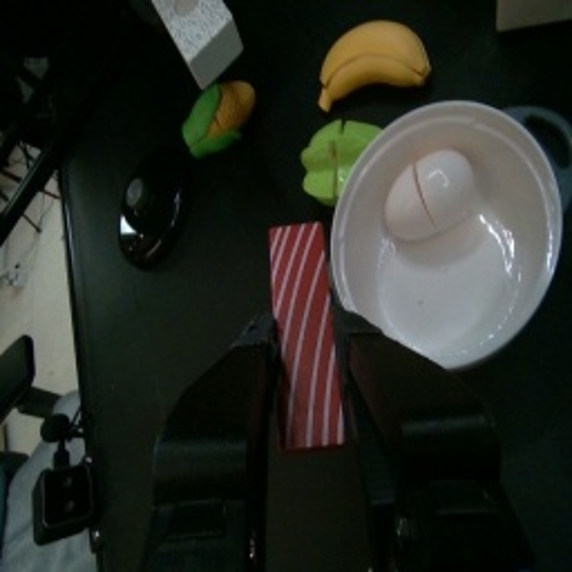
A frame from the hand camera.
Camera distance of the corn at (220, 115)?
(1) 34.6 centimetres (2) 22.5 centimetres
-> 1
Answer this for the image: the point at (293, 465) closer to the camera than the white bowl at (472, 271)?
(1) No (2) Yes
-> 1
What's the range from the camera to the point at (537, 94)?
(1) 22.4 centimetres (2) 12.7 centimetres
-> 1
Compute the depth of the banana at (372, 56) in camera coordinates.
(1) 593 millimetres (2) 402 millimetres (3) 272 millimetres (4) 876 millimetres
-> 3
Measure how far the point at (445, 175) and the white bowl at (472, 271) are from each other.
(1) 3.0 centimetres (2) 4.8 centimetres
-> 2
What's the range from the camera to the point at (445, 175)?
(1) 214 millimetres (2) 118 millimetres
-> 1
